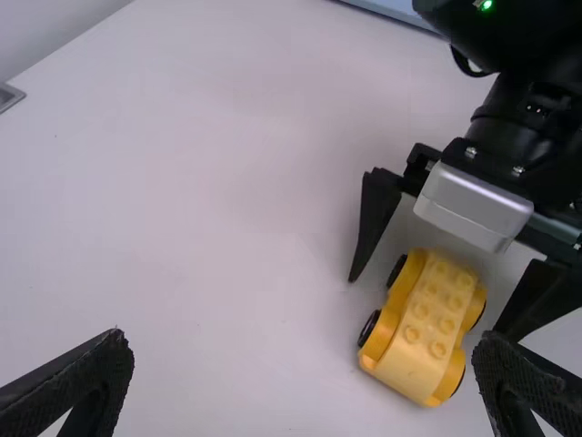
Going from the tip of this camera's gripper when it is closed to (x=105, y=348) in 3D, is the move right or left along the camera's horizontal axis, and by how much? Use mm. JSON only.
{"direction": "left", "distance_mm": 46}

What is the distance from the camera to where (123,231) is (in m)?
0.264

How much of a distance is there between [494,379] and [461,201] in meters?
0.081

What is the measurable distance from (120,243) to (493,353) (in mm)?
249

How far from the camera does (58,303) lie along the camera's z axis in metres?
0.233

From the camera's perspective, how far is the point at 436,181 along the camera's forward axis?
15.0cm

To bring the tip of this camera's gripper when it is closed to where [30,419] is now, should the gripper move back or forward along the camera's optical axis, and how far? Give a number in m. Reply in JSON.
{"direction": "back", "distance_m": 0.033}

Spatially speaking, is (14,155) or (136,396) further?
(14,155)

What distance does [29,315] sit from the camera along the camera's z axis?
228 mm

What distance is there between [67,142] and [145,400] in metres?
0.229

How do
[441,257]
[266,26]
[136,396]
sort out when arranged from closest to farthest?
[136,396] → [441,257] → [266,26]

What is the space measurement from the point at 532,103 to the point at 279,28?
1.122 ft

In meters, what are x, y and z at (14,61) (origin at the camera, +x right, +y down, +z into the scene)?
(-0.291, -0.164, 0.360)

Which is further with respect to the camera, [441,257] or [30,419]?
[441,257]

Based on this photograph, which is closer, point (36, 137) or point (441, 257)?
point (441, 257)

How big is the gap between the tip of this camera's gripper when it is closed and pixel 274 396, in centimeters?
14.0

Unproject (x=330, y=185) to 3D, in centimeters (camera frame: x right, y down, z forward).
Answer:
(2.7, -3.1, 30.2)

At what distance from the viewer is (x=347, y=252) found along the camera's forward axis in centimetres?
27.0

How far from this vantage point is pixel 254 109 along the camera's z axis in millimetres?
344

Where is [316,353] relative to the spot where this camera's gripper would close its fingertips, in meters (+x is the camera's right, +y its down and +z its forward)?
(0.011, 0.051, 0.135)

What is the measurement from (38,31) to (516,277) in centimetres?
51.3

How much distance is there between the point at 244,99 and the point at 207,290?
0.651ft

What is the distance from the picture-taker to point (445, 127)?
1.156 ft

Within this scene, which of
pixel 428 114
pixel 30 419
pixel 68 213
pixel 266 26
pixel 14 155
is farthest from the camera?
pixel 266 26

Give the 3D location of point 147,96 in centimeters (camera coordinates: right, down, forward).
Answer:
(-14.7, -12.2, 34.3)

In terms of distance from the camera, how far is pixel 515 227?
0.142 meters

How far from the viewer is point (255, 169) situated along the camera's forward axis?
30.5cm
